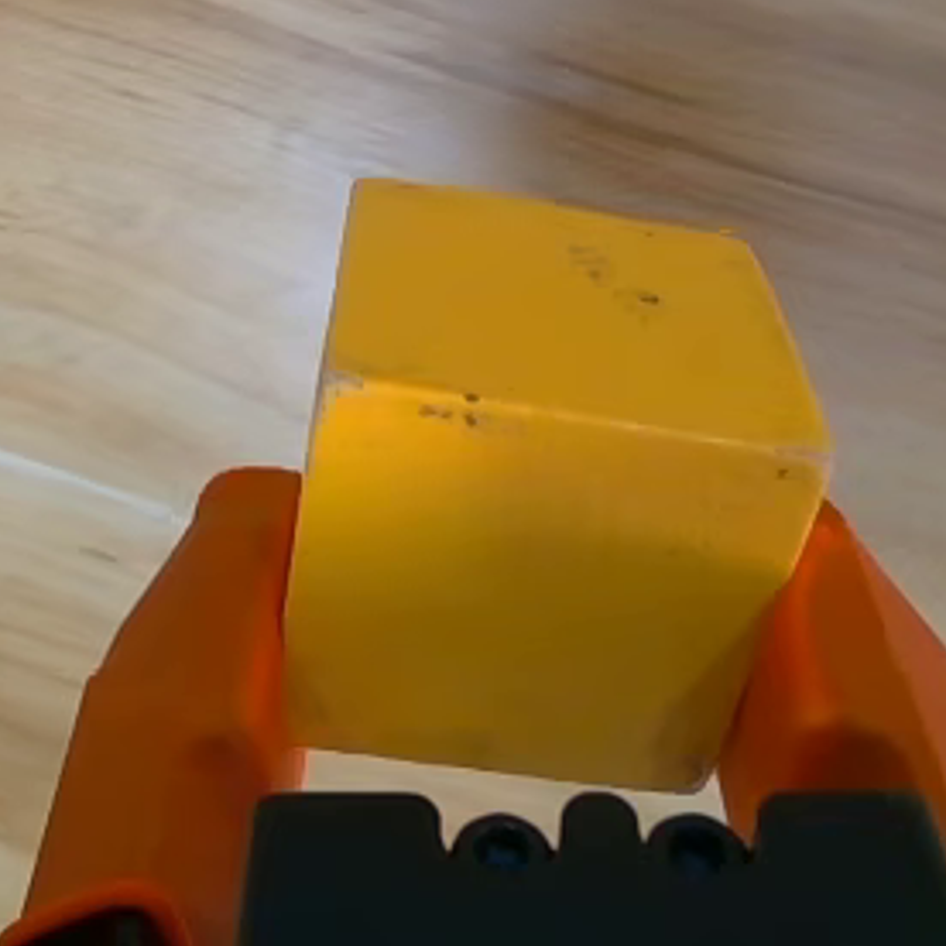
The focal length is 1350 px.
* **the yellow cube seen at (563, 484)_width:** 4.1 centimetres
